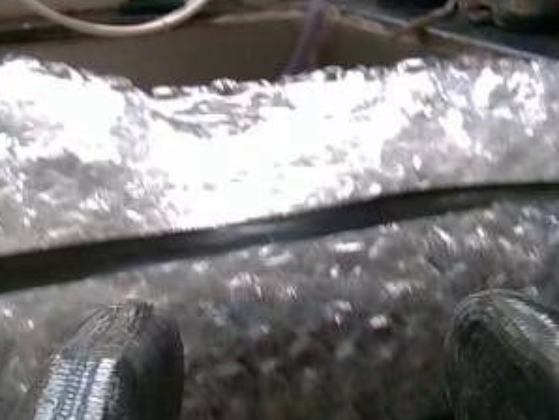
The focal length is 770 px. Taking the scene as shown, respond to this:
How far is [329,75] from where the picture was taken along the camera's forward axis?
248 millimetres

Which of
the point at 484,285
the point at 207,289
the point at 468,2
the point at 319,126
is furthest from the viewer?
the point at 468,2

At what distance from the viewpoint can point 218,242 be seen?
0.593 feet

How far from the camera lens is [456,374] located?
10.3 cm

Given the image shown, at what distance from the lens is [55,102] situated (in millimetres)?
195

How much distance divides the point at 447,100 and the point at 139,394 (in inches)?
7.61

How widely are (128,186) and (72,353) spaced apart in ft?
0.353

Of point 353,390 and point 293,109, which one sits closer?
point 353,390

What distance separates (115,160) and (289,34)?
0.548m

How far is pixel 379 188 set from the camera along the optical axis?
0.206 meters

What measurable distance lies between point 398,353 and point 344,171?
0.053m

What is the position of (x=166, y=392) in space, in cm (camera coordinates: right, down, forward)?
(-1.4, 2.3, 8.9)

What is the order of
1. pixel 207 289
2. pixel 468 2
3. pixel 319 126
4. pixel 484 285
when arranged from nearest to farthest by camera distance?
pixel 207 289 → pixel 484 285 → pixel 319 126 → pixel 468 2

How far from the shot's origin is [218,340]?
168mm

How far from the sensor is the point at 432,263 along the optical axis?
0.193m

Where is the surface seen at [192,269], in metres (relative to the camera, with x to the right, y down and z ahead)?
(-0.021, 0.014, 0.173)

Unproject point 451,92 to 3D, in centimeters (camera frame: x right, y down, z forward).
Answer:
(5.6, -3.8, 25.1)

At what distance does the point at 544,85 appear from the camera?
262mm

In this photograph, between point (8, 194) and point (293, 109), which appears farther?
point (293, 109)

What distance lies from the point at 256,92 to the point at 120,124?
5.1cm

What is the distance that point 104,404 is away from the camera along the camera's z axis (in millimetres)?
68

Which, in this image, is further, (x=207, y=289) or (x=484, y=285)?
(x=484, y=285)

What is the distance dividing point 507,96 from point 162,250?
13.9 centimetres
